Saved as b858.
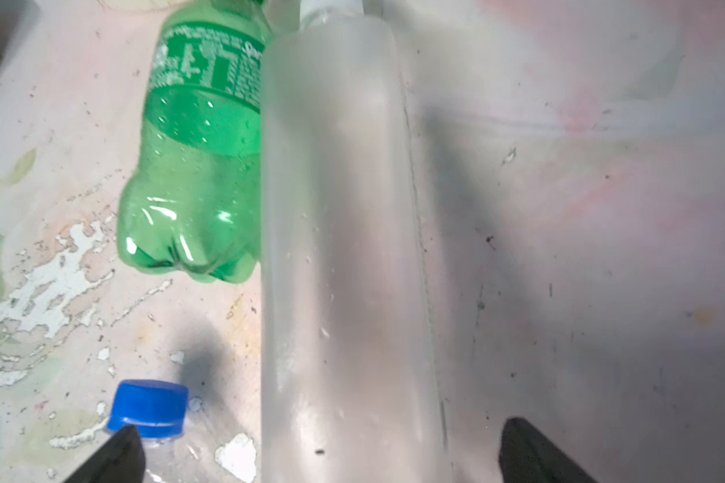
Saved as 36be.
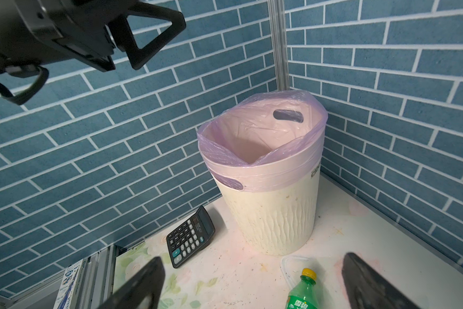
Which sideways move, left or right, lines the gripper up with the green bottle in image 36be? right
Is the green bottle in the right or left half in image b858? left
